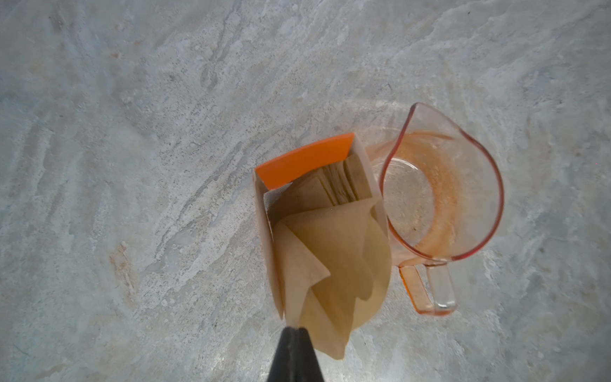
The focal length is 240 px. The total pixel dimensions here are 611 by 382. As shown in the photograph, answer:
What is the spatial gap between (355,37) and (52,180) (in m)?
0.333

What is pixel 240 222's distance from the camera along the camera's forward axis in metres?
0.226

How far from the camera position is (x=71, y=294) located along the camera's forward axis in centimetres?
21.5

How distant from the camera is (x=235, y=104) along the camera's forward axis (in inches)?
9.45

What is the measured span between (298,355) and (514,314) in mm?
253

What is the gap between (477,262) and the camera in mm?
226

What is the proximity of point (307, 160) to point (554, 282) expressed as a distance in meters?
0.272

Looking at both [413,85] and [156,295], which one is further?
[413,85]

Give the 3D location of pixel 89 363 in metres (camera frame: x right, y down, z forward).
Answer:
(-0.204, 0.152, 0.208)

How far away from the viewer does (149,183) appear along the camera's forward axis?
22.9 cm

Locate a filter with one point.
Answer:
[334, 265]

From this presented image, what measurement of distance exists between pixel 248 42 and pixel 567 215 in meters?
0.350

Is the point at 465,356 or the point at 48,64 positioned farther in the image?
the point at 48,64

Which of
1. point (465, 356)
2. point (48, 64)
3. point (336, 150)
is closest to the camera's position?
point (336, 150)

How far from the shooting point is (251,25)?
251 millimetres

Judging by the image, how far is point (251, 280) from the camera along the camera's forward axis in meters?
0.220

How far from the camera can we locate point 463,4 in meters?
0.257

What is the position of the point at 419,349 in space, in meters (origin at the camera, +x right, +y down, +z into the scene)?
(0.105, 0.138, 0.216)
